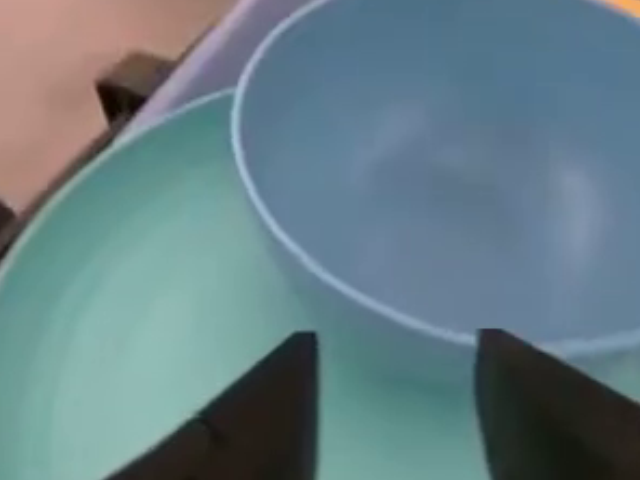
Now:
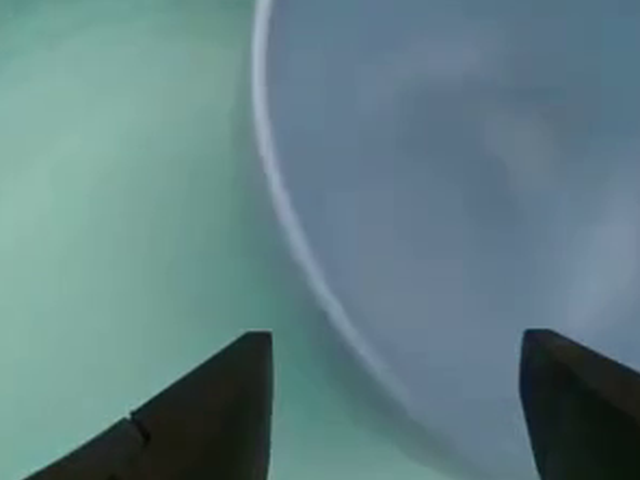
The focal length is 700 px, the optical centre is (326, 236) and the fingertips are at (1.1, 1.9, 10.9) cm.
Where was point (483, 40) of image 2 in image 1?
[420, 107]
